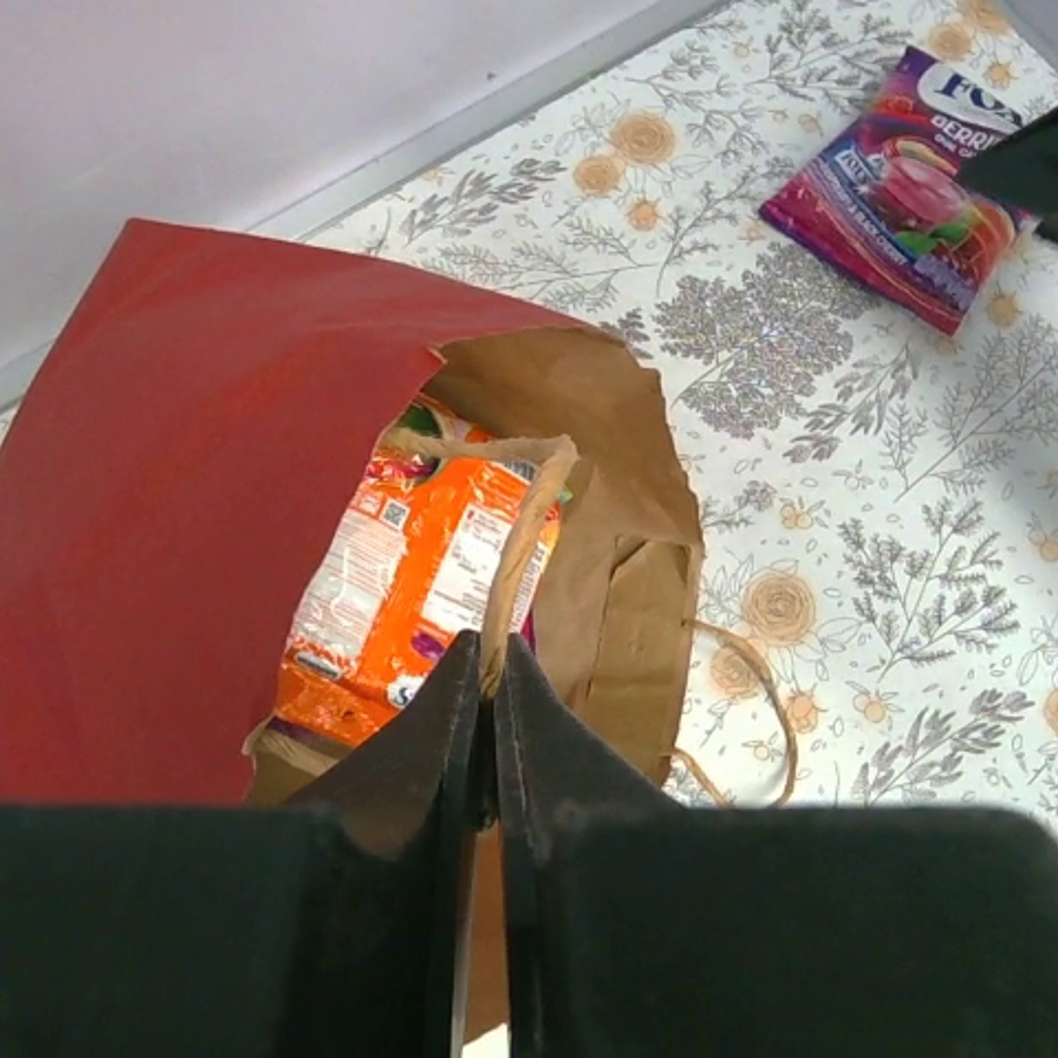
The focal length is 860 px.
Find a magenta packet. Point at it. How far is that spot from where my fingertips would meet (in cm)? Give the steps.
Where the fingertips would meet: pixel (487, 648), depth ≈ 14.9 cm
Magenta packet: pixel (878, 203), depth ≈ 49.6 cm
Forward = object depth − fingertip depth = 49.6 − 14.9 = 34.7 cm
Right of the fingertips ≈ 21.9 cm
Down from the fingertips ≈ -21.5 cm
Distance = √(forward² + right² + down²) = √(34.7² + 21.9² + (-21.5)²) = 46.3 cm
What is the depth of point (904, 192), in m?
0.496
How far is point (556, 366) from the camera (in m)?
0.386
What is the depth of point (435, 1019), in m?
0.068
